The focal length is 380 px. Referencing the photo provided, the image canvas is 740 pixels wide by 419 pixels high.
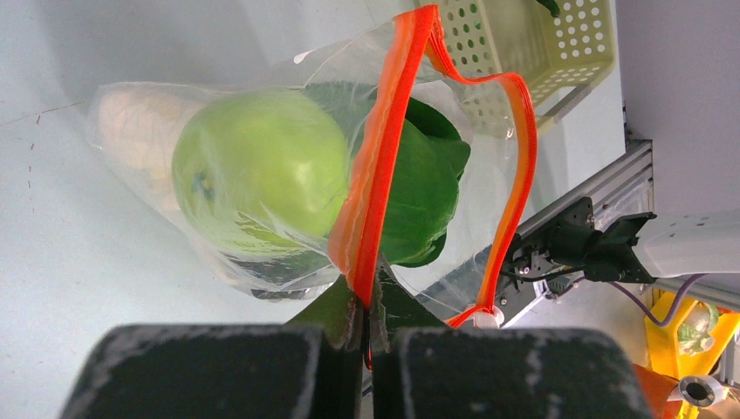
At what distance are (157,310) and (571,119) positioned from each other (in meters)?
0.592

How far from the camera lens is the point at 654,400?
0.742 metres

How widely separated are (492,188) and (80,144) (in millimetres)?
441

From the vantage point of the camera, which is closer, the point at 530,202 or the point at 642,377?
the point at 530,202

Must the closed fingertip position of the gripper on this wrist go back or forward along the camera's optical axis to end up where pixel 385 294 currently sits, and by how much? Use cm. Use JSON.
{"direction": "back", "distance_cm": 5.1}

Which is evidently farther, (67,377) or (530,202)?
(530,202)

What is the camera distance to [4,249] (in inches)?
10.41

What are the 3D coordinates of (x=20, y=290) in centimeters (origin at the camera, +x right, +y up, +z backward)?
(-25.8, -5.9, -27.2)

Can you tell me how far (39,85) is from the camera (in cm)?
26.0

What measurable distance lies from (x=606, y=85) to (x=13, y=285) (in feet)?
2.509

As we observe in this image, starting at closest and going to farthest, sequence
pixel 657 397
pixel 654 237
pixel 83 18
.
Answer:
1. pixel 83 18
2. pixel 654 237
3. pixel 657 397

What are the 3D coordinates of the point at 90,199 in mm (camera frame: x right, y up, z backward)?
(-216, 8, -285)

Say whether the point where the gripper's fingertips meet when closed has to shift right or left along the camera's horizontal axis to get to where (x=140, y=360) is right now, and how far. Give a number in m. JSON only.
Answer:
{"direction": "left", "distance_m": 0.018}

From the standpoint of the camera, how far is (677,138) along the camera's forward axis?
2.192 ft

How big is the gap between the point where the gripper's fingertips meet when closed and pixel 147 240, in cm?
24.5

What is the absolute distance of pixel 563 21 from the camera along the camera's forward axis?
1.502ft

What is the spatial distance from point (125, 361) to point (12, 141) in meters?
0.326

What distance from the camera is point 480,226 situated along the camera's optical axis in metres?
0.504

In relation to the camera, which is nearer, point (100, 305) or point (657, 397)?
point (100, 305)

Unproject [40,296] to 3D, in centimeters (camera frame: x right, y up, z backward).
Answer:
(-24.9, -6.5, -27.8)

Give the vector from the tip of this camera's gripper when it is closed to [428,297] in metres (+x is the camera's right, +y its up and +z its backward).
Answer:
(0.073, -0.092, -0.330)

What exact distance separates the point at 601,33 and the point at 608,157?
0.931ft

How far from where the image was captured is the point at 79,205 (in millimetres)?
282

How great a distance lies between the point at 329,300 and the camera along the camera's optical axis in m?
0.094

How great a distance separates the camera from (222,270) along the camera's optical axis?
1.125ft

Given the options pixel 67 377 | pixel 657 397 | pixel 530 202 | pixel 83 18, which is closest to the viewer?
pixel 83 18

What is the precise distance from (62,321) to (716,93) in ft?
2.925
